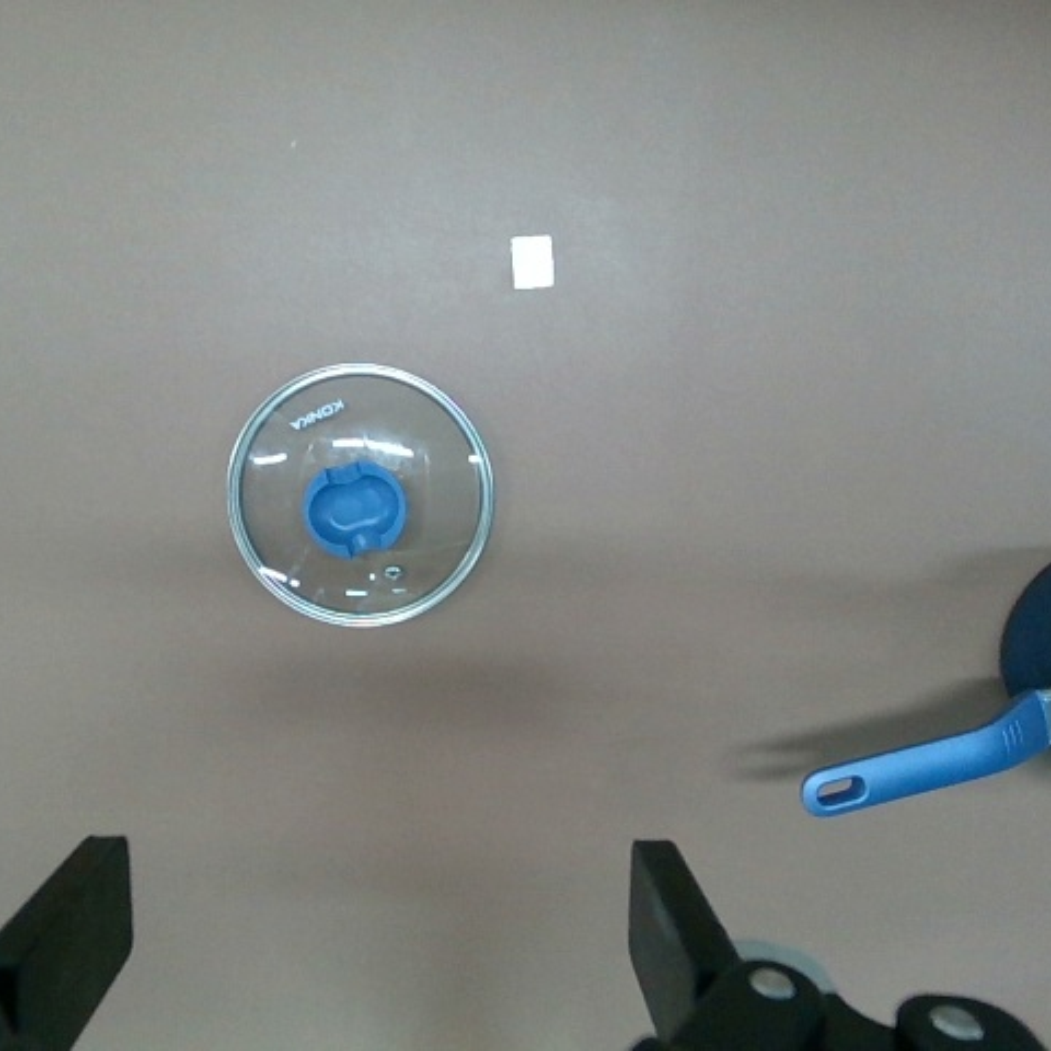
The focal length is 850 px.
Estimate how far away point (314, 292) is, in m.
0.530
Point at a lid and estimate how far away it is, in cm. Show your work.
Location: (364, 495)
Opposite edges: (228, 494), (491, 494)
Size in pixels = 491 - 228 = 263 px
Actual size ≈ 17.0 cm
Depth = focal length × actual size / size in pixels = 850 × 17.0 / 263 = 54.9 cm
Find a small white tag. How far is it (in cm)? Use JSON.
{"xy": [533, 266], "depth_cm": 52.8}
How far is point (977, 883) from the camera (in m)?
0.603
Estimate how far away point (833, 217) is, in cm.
52.2
